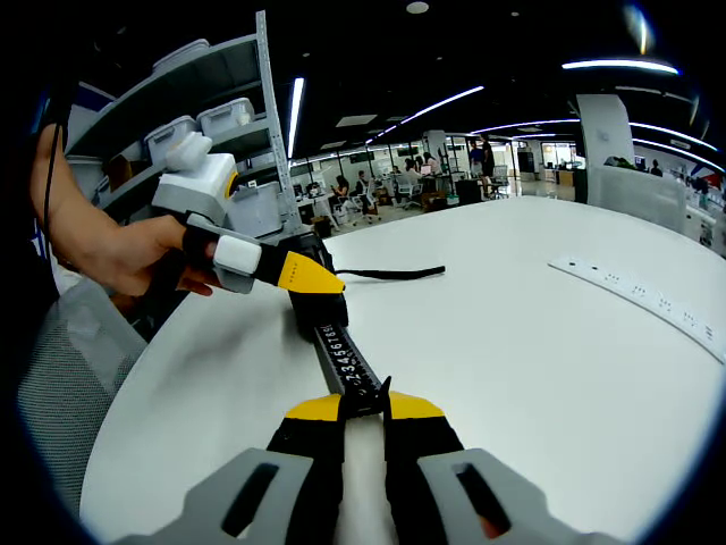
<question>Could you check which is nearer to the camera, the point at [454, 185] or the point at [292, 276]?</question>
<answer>point at [292, 276]</answer>
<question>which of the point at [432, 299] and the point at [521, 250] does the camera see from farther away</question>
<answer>point at [521, 250]</answer>
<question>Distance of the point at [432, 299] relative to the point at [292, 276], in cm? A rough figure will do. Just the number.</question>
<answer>14</answer>
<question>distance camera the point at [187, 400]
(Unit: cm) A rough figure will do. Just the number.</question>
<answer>15</answer>
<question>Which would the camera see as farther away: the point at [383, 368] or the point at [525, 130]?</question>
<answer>point at [525, 130]</answer>
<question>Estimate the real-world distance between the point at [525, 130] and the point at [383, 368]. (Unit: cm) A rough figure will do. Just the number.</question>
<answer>720</answer>
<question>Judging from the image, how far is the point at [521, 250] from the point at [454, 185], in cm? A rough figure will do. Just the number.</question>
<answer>510</answer>
